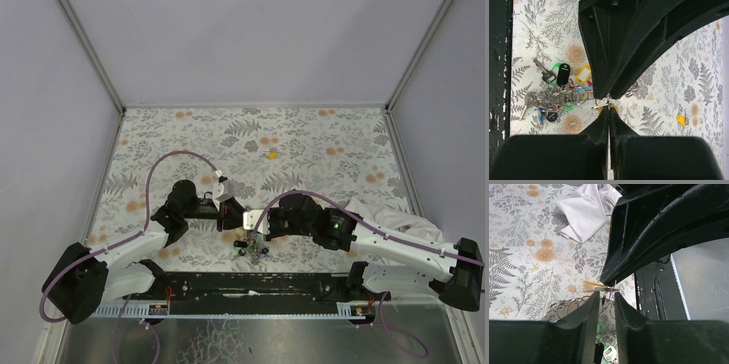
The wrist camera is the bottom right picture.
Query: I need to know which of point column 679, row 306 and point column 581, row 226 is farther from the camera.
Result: point column 581, row 226
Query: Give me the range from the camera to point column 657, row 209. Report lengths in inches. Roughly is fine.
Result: 5
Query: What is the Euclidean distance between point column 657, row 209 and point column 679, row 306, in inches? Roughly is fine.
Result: 12
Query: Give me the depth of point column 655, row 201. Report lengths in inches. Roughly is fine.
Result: 4
